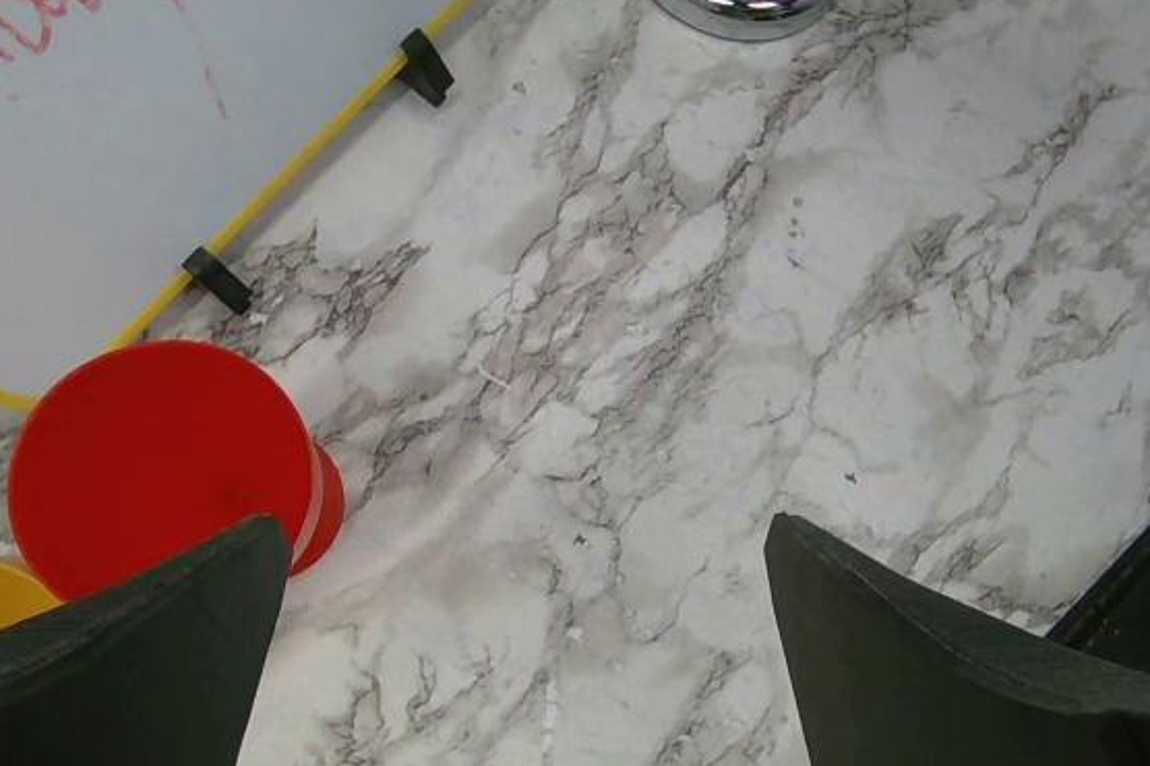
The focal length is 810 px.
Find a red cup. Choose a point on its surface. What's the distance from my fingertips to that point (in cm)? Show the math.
Where the fingertips would meet: at (526, 533), depth: about 14.9 cm
Red cup: at (164, 442), depth: about 27.1 cm
Forward = object depth - fingertip depth = 27.1 - 14.9 = 12.2 cm
Right of the fingertips: about -12.7 cm
Down from the fingertips: about -1.5 cm
Straight-line distance = sqrt(forward^2 + right^2 + down^2) = sqrt(12.2^2 + (-12.7)^2 + (-1.5)^2) = 17.7 cm
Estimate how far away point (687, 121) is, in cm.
45.1
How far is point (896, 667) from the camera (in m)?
0.094
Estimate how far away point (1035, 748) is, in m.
0.067
